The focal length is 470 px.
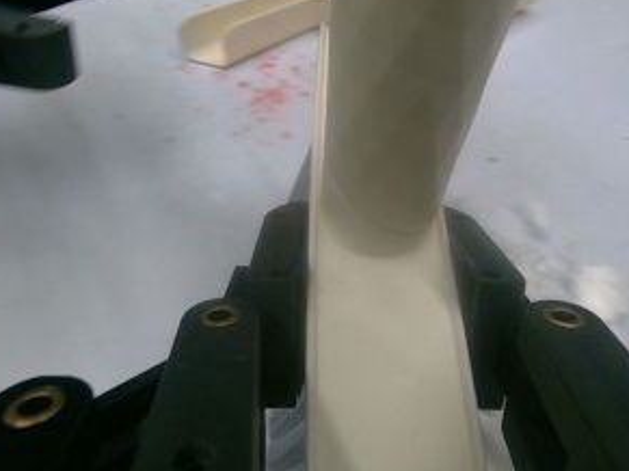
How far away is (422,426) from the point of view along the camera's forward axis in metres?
0.071

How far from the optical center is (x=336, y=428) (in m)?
0.071

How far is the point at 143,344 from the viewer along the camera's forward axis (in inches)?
6.73

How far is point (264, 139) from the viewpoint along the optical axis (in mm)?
231

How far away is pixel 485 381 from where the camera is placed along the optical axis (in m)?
0.082

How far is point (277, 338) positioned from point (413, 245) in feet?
0.109

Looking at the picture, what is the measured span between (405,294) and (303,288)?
0.019 metres

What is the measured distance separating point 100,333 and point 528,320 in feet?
0.505

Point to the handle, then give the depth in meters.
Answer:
[411, 89], 0.070 meters

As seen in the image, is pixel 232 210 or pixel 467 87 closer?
pixel 467 87

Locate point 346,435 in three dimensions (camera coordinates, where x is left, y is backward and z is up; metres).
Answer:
(-0.005, -0.071, -0.030)

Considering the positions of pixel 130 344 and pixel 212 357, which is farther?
pixel 130 344

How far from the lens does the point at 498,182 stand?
20.1 centimetres

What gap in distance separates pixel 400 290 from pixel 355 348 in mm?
15

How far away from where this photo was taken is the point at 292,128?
0.233 meters

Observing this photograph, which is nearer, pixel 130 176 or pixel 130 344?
pixel 130 344

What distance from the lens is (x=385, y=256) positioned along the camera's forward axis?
0.301 feet

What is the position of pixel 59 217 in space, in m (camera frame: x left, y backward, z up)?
(0.113, -0.211, 0.008)
